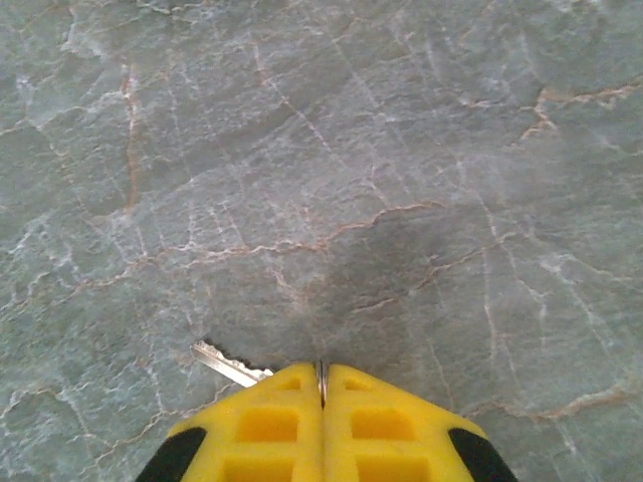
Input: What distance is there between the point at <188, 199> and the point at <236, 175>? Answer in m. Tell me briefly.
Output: Straight line: 0.015 metres.
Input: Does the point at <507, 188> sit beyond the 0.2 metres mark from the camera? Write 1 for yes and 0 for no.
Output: 0
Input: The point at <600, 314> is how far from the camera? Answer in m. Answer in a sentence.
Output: It's roughly 0.089 metres from the lens.
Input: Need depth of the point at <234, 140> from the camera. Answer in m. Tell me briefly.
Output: Looks like 0.104 metres.
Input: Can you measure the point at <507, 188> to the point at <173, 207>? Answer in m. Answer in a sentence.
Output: It comes to 0.086 metres.
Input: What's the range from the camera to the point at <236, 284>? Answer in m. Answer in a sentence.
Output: It's 0.102 metres away.
